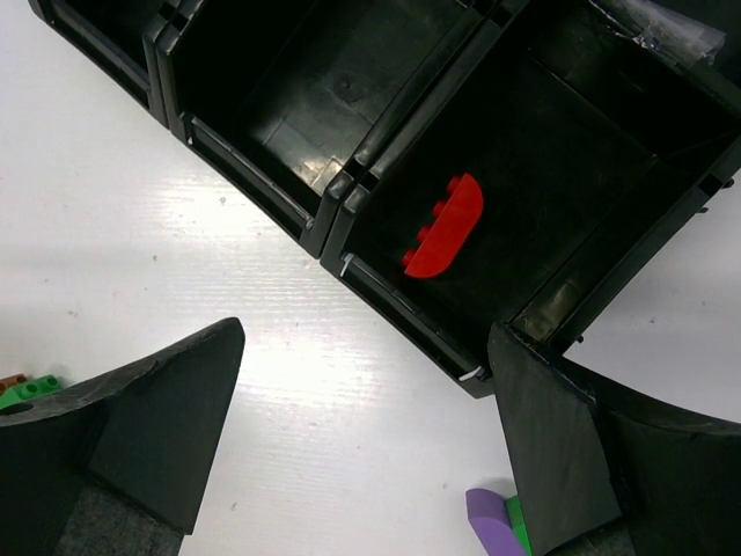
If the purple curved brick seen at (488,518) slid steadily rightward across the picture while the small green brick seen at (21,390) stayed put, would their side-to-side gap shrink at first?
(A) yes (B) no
B
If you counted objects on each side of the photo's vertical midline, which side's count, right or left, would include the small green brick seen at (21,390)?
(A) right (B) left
B
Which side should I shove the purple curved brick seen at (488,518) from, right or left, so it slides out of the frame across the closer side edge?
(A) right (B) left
B
